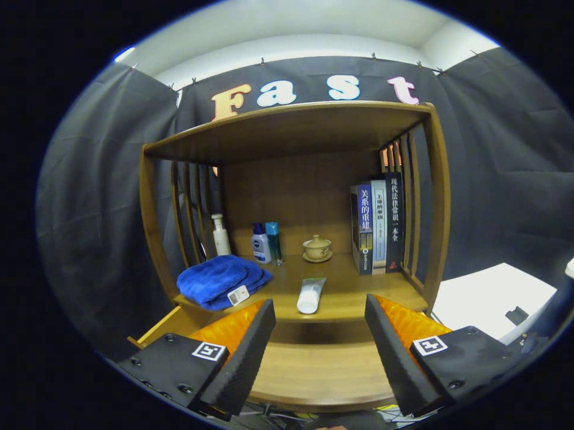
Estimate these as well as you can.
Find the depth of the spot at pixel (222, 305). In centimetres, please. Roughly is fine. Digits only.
32

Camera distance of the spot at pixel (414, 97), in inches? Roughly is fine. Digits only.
23

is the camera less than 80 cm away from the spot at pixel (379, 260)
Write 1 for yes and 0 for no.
1

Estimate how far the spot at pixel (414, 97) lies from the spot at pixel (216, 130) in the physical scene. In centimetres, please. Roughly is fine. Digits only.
87

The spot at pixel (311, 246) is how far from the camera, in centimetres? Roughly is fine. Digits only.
55

